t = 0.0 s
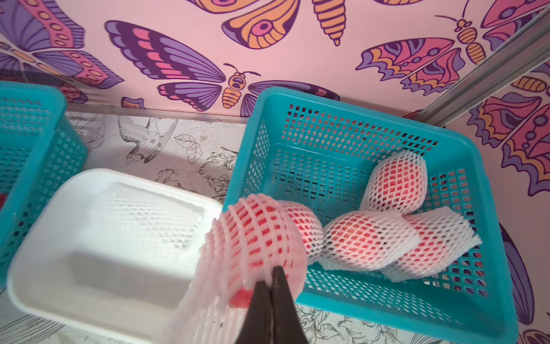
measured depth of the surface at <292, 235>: 101 mm.
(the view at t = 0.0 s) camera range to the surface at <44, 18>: 258 mm.
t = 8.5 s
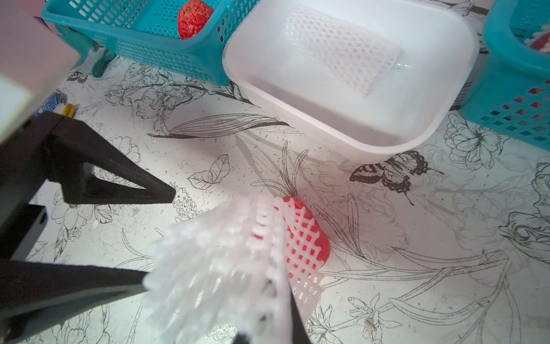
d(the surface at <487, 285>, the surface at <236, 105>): 332 mm.
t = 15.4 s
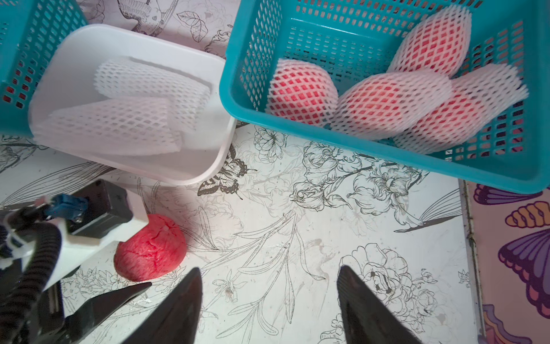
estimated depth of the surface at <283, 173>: 295 mm.
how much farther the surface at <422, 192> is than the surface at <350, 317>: 210 mm.
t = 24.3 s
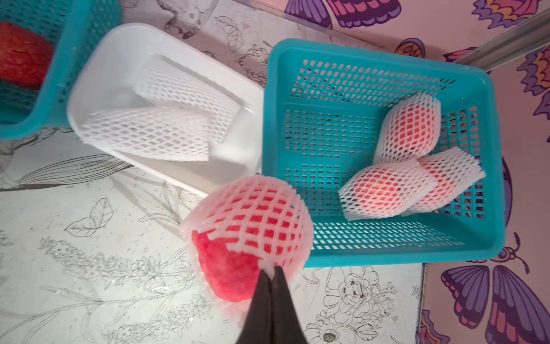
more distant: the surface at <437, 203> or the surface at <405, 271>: The surface at <405, 271>.
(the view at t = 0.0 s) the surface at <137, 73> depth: 331 mm.
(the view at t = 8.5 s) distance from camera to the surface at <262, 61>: 298 mm.
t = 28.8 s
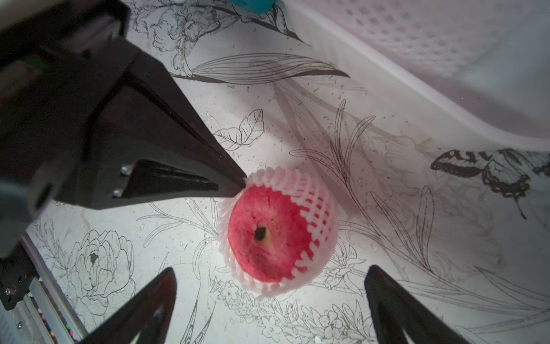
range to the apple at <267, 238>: 119 mm.
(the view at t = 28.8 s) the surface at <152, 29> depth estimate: 281 mm.
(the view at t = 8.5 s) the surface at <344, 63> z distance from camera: 261 mm.
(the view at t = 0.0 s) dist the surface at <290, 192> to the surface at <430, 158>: 252 mm.
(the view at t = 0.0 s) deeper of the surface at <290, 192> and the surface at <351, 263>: The surface at <290, 192>.
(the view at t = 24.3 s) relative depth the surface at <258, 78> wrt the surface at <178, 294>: 47 mm.
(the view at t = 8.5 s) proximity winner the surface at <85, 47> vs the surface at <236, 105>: The surface at <236, 105>.
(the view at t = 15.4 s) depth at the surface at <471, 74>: 240 mm.
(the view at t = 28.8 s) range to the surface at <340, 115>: 189 mm.
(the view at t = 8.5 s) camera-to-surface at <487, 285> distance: 172 mm.
